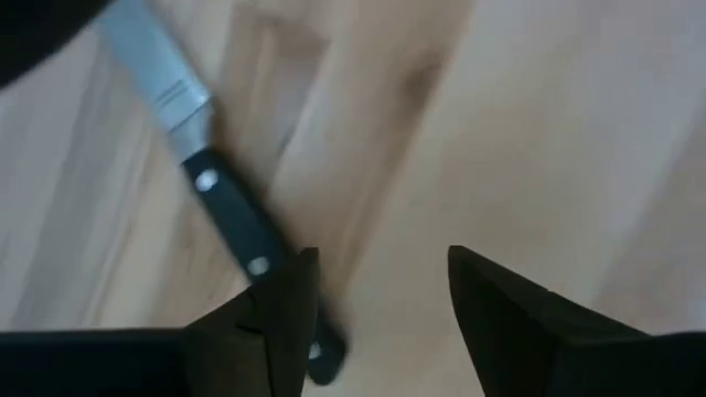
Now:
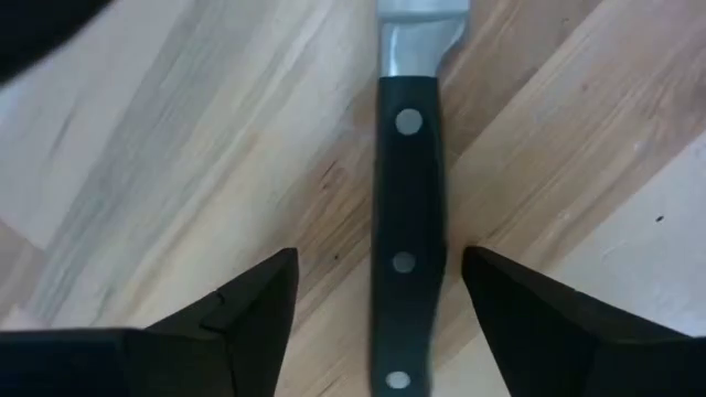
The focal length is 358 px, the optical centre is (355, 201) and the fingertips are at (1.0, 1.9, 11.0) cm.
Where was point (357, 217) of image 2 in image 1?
[217, 262]
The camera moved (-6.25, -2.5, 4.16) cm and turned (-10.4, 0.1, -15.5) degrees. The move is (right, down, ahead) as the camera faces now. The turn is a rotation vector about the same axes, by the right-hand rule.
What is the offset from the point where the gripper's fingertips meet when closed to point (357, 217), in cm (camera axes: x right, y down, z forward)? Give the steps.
Match in image 1: (217, 262)
Lens distortion: small
Corrected for the turn = (217, 262) rotated by (10.4, -0.1, 15.5) degrees = (214, 158)
Disparity in x = 214 - 357 = -143 px
Pixels from centre = 214 - 355 = -141 px
Depth = (focal length * move right - pixels from centre * move ahead) / disparity = (358 * (-6.25) - (-141) * 4.16) / (-143) = (-2237.5 - (-586.56)) / (-143) = -1650.94 / (-143) = 11.5 cm
Right of the camera = (x - centre x) * depth / focal length = (357 - 355) * 11.5 / 358 = 0.1 cm
Down from the camera = (y - centre y) * depth / focal length = (217 - 201) * 11.5 / 358 = 0.5 cm
From the fingertips = (right, down, depth) - fingertips = (0.1, 0.5, 11.5) - (1.0, 1.9, 11.0) = (-0.9, -1.4, 0.5) cm
If I closed now, would that point be between the fingertips? maybe
